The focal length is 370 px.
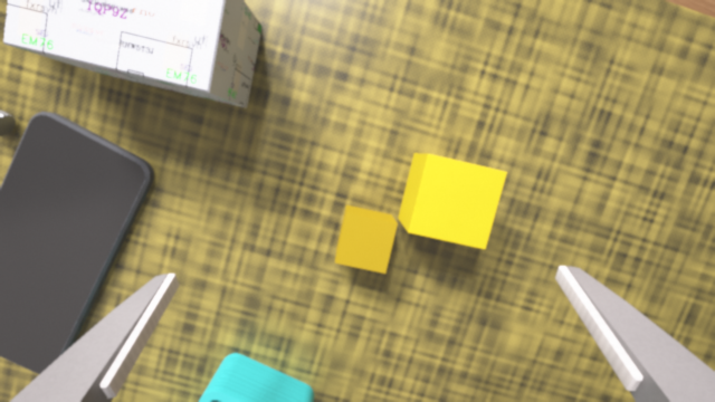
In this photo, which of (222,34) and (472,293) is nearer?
(222,34)

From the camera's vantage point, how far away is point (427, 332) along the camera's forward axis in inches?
9.40

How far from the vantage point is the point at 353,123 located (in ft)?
0.721

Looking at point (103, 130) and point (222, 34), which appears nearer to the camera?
point (222, 34)

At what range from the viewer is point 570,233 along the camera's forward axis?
0.232 meters

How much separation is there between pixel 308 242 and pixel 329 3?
13.9 cm

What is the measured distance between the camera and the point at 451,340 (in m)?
0.240

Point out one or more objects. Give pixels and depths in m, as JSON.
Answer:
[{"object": "box", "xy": [146, 41], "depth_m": 0.154}, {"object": "phone", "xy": [60, 233], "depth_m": 0.216}, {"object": "cube", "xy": [450, 200], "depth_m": 0.186}, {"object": "block", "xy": [365, 239], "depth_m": 0.200}]

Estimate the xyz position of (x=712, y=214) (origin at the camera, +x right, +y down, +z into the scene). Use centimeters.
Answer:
(22.2, 0.9, 23.3)

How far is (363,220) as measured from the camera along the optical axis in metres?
0.199

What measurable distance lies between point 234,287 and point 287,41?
151mm

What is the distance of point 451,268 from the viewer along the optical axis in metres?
0.233

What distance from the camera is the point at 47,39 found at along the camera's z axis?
15.3cm

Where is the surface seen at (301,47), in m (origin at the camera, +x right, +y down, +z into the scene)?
(-0.032, -0.088, 0.213)

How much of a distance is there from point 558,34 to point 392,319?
0.198 meters

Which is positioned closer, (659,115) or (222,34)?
(222,34)

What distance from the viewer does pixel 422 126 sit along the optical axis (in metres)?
0.221

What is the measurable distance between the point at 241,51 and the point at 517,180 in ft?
0.566
